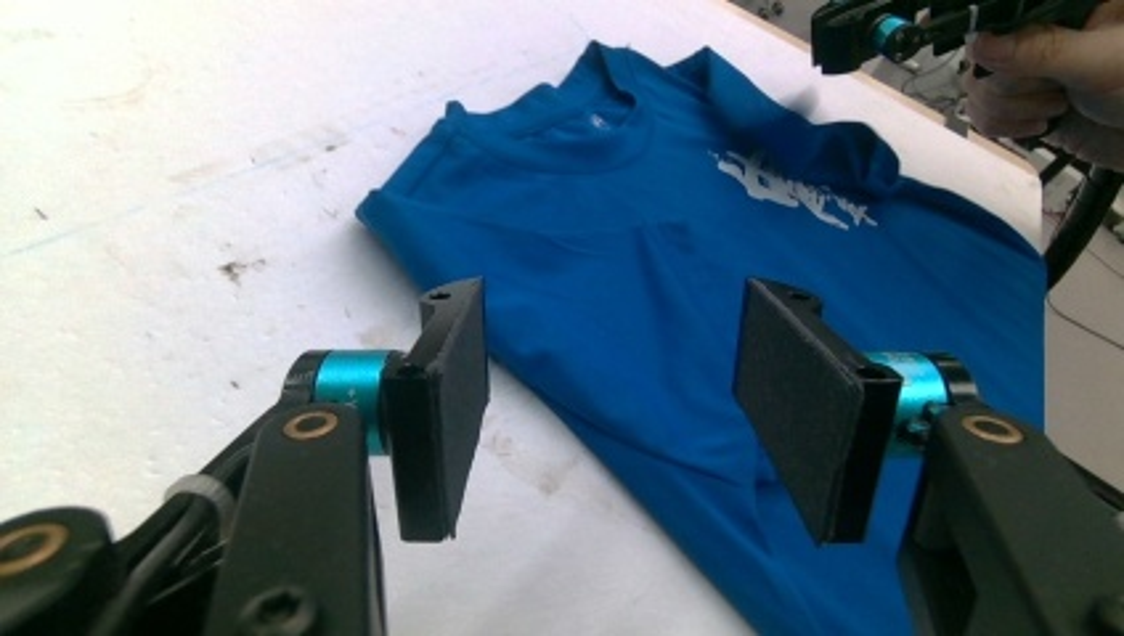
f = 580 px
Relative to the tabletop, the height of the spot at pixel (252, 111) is 0.0 inches.
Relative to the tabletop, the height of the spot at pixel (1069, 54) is 4.2 inches.
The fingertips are 2.7 inches off the tabletop.
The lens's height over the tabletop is 5.8 inches.
